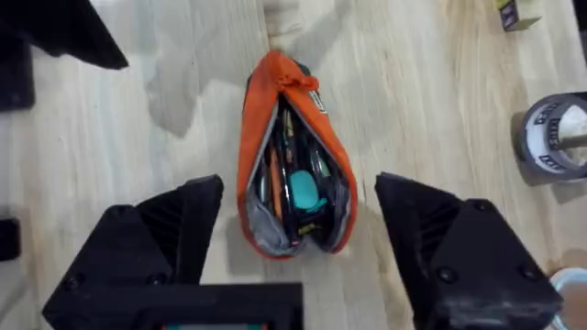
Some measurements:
Query: Let's figure out how wide the bag is. No need to be exact. Don't use digits.
Result: one hundred one millimetres
Query: longest dimension the bag
No need to be exact. Don't use digits.
Result: two hundred thirteen millimetres
Query: If I'm looking through this camera, how far away is the bag? No need to be exact. Don't use digits.
Result: three hundred sixty-six millimetres
